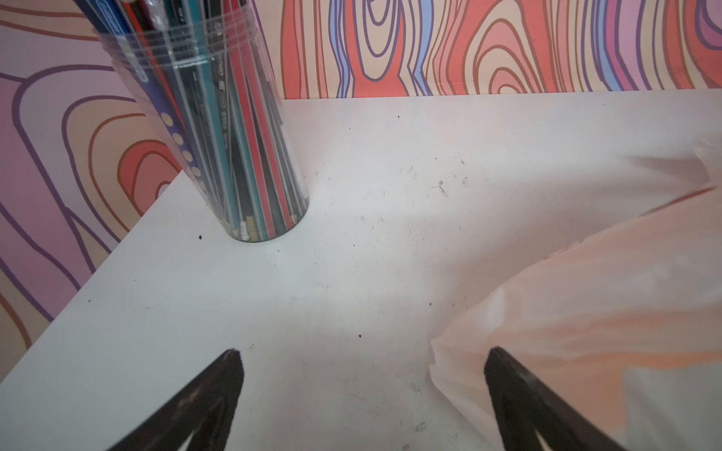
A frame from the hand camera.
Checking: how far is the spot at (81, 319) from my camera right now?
19.0 cm

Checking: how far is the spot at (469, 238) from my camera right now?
21.4 cm

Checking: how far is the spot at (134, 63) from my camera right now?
12.4 cm

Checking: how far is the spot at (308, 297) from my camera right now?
19.0 cm

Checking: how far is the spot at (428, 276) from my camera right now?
19.4 cm

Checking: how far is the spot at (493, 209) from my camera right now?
23.3 cm

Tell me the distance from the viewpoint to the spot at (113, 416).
14.9 cm

